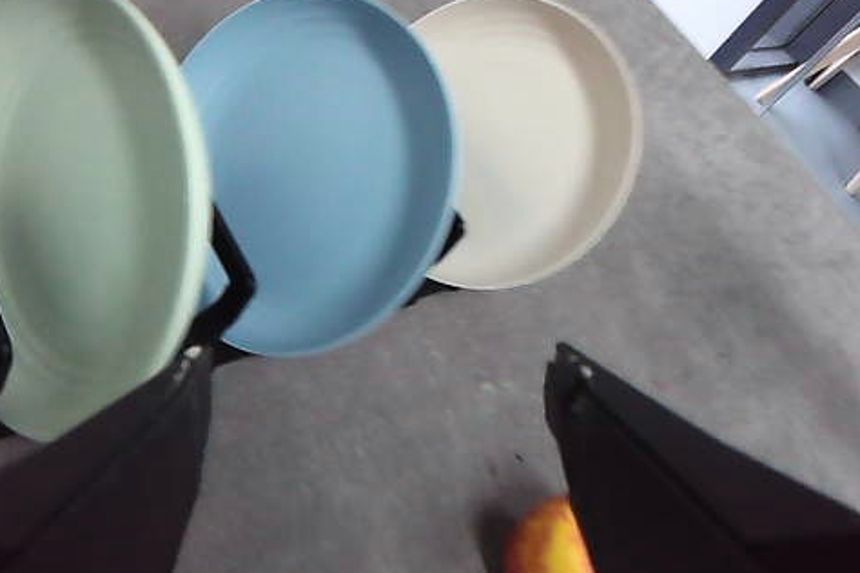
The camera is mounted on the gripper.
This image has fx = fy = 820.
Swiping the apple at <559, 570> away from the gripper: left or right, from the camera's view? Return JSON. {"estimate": "right"}
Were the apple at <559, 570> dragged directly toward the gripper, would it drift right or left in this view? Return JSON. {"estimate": "left"}
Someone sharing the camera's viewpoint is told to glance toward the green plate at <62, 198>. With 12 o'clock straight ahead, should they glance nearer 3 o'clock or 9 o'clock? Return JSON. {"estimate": "9 o'clock"}
